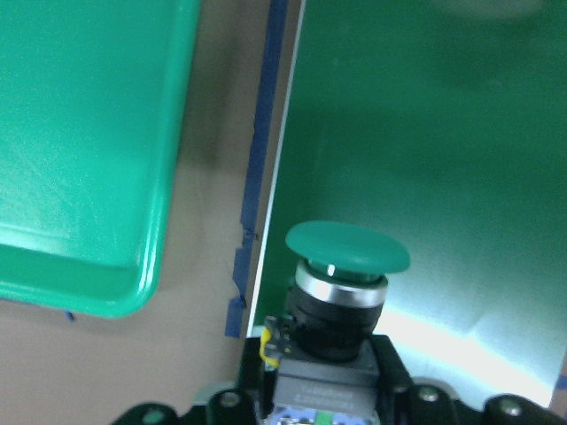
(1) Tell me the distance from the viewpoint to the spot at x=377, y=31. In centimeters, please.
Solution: Its depth is about 17.3 cm.
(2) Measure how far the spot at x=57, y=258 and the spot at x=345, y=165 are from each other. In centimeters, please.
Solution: Straight line: 19.1 cm.
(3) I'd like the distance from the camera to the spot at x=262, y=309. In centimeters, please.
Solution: It's roughly 19.3 cm from the lens.
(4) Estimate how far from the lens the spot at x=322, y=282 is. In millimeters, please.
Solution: Close to 128 mm.
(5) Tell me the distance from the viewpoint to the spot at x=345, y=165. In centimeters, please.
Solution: Looks like 18.3 cm.
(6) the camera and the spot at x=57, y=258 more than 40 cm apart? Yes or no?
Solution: No.
